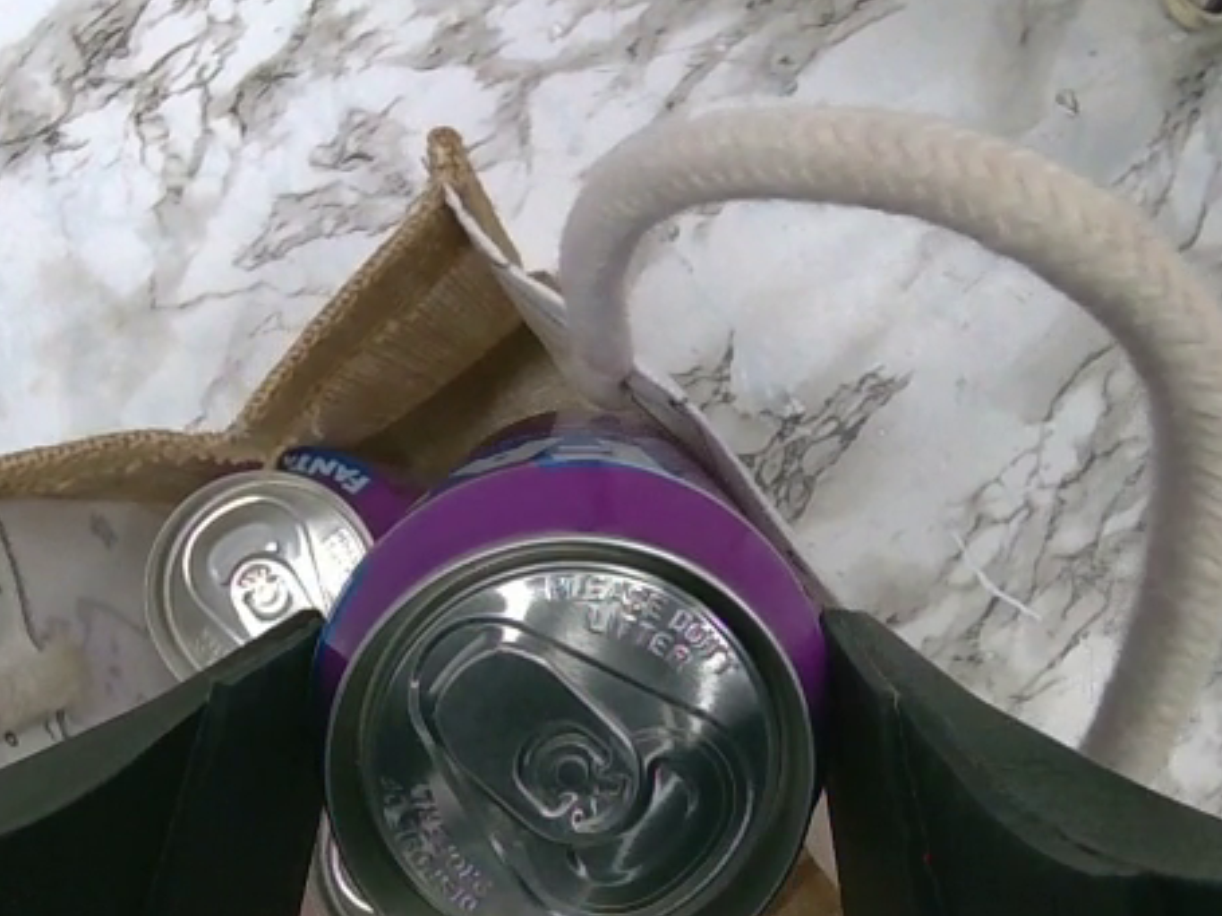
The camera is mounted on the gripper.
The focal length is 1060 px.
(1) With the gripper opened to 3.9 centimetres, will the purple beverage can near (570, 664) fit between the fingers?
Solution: No
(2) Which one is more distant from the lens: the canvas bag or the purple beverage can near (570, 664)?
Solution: The canvas bag
